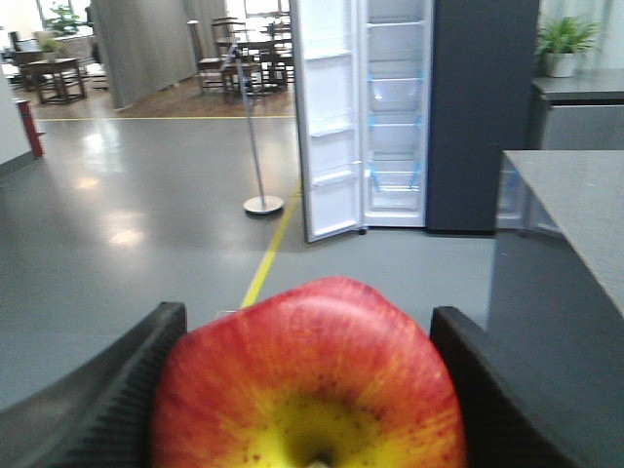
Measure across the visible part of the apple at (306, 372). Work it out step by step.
Physical span ≈ 5.6 cm
Opposite edges: (162, 372), (447, 372)
Span in pixels = 447 - 162 = 285 px
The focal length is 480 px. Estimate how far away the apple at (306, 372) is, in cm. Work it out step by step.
Depth = focal length × physical span / span in pixels = 480 × 5.6 / 285 = 9.4 cm
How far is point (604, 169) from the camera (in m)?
1.131
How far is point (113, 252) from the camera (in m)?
2.873
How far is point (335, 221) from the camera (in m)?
2.765
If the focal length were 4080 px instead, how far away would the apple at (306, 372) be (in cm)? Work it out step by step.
Depth = focal length × physical span / span in pixels = 4080 × 5.6 / 285 = 80.2 cm
